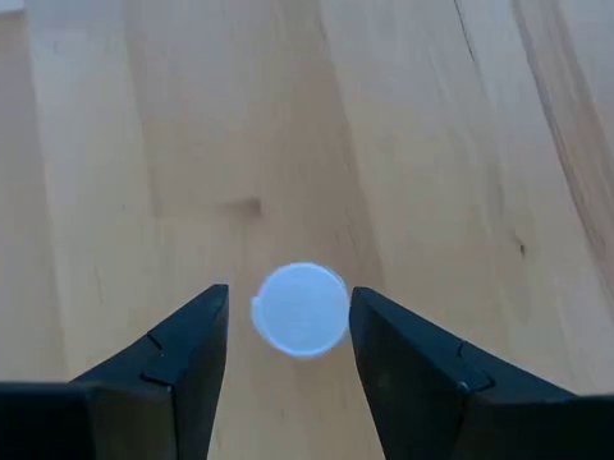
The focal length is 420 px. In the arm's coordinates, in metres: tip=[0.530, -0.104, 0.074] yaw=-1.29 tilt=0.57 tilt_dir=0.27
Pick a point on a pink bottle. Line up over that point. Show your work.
Pink bottle: pixel (302, 308)
Going straight down, the gripper lands at: (287, 307)
Error right in the image ≈ 0.005 m
Error up in the image ≈ 0.000 m
Image right, in the arm's axes = (cos(yaw), sin(yaw)) = (cos(-1.29), sin(-1.29)) = (0.277, -0.961)
Image up, in the arm's axes = (-sin(yaw), cos(yaw)) = (0.961, 0.277)
Move = error right × image right + error up × image up = 0.005 × (0.277, -0.961) + 0.000 × (0.961, 0.277) = (0.001, -0.005) m
Target = tip + move = (0.530, -0.104) + (0.001, -0.005) = (0.531, -0.109) m
Length of the move = √(0.001² + (-0.005)²) = 0.005 m
Lined up before the move (within 0.02 m)? 0.005 < 0.02, so yes
